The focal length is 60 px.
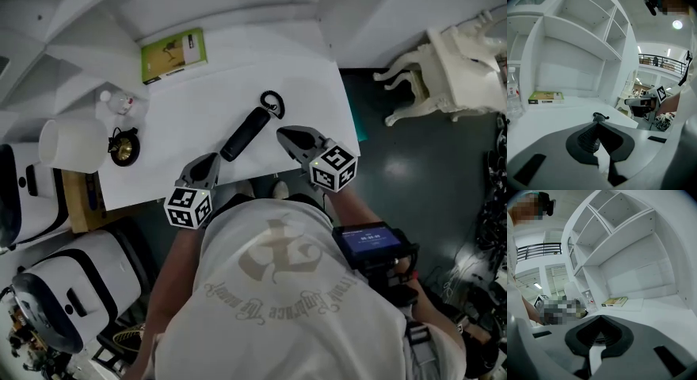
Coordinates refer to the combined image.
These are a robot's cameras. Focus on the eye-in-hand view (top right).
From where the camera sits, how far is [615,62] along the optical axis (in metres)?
0.581

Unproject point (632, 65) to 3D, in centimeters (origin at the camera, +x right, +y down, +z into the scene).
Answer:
(84.1, -78.4, 134.0)

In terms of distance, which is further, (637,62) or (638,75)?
(638,75)

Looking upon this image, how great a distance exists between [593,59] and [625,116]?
2.222ft

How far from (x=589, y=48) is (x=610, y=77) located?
1.187 feet

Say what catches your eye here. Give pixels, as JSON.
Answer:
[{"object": "water bottle", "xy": [511, 88]}, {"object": "handset", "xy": [599, 118]}]

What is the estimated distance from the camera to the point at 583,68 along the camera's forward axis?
526 mm

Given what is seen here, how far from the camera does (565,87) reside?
0.459 meters

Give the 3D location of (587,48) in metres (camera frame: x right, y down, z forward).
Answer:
(-0.126, -0.430, 0.415)

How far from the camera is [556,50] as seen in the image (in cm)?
28.9

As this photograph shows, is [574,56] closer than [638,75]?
Yes

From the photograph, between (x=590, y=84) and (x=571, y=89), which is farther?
(x=590, y=84)

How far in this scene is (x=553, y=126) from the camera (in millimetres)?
170

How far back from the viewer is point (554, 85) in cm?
38.1

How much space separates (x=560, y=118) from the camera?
227mm

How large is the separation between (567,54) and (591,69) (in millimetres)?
301

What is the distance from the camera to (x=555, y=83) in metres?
0.384

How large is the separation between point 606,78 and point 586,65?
277 mm
